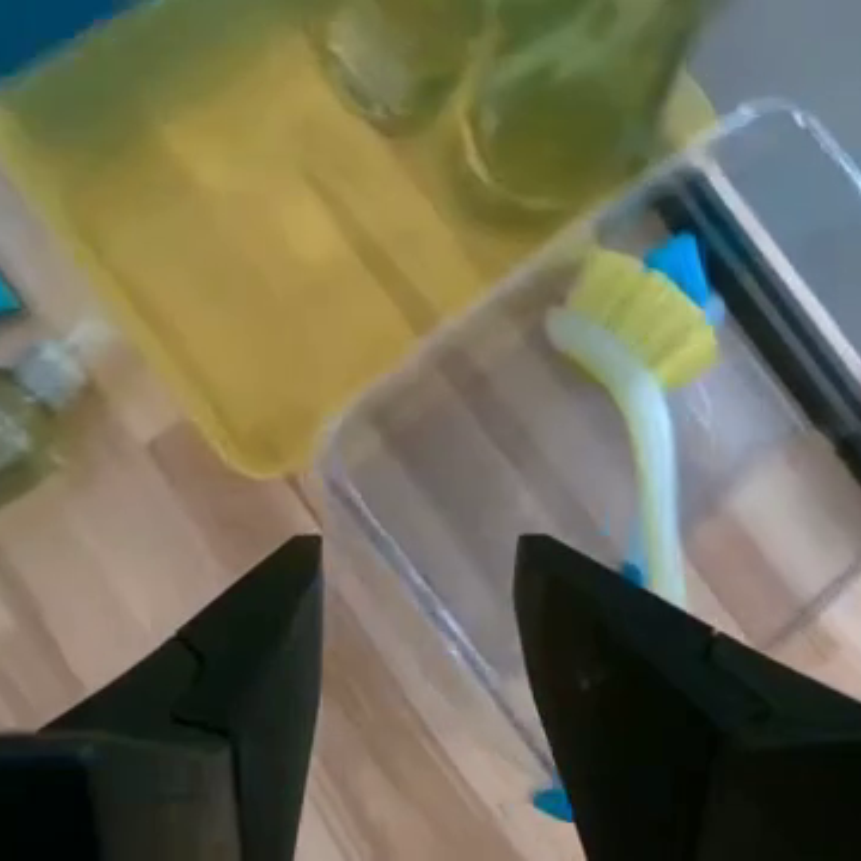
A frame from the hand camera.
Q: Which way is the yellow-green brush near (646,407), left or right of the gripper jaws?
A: right
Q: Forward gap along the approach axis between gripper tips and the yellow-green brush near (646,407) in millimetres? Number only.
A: 176
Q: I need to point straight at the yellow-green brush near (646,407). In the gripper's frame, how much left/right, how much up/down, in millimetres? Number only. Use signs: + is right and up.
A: [97, -37]
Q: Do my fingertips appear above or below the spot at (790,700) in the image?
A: above
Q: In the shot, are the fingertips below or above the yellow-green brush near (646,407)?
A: below
